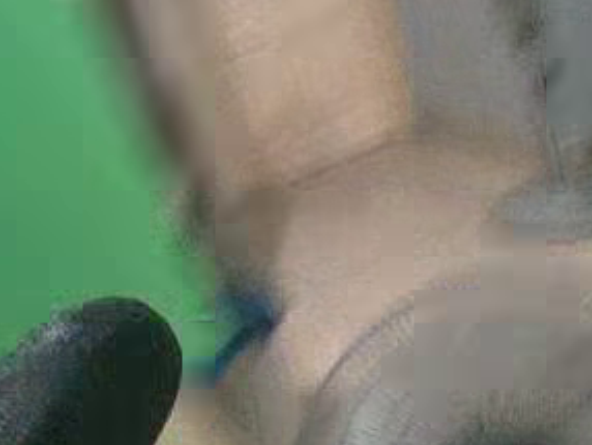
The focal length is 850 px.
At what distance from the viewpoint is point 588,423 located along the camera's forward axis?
32.77 inches

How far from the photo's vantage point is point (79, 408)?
0.078 m

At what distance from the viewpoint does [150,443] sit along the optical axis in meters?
0.096

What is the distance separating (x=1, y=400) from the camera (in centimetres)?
7.4

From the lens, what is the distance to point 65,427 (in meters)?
0.075

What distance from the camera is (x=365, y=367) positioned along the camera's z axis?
85.9 cm

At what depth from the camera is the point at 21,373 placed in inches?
3.08

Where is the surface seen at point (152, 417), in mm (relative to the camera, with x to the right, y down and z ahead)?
(-16, 22, 95)

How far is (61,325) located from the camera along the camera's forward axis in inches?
3.48

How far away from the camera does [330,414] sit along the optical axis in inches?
33.21
